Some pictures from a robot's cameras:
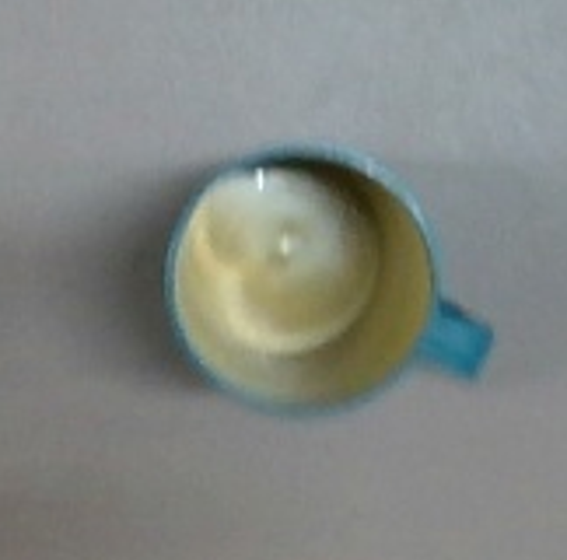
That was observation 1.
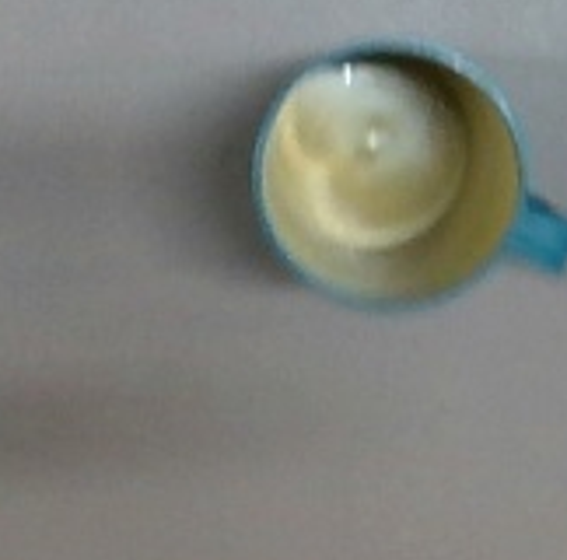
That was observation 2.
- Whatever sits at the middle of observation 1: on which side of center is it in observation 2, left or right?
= right
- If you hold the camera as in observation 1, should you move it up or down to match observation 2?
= down
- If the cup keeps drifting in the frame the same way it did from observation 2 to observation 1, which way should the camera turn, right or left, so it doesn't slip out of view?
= left
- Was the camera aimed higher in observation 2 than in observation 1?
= no
